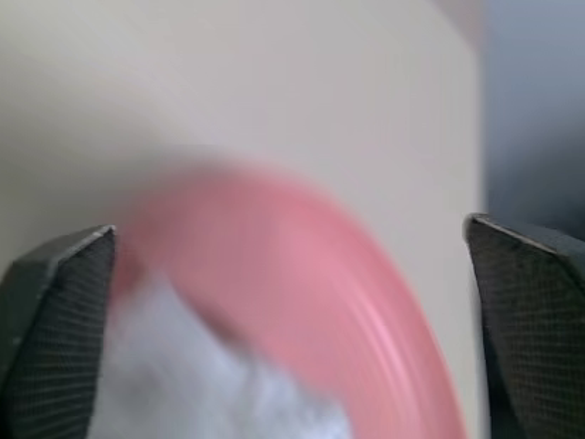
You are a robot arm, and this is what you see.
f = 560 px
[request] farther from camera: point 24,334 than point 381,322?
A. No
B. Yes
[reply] A. No
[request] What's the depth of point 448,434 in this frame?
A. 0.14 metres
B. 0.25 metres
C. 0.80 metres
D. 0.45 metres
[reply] B. 0.25 metres
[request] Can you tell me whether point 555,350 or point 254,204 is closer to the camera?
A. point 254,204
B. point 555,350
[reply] B. point 555,350
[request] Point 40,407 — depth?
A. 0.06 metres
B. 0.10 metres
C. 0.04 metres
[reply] A. 0.06 metres
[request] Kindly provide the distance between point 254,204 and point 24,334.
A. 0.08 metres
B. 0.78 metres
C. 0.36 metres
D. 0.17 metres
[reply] D. 0.17 metres
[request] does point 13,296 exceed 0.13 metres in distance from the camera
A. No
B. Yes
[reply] A. No
